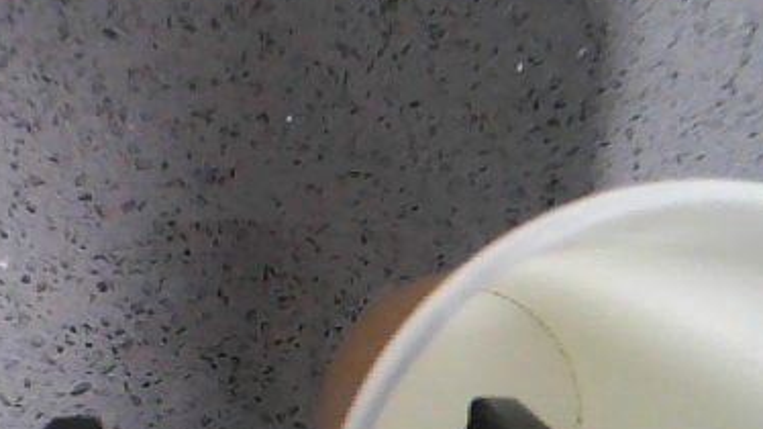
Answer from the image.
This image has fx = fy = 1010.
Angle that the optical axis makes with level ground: 83°
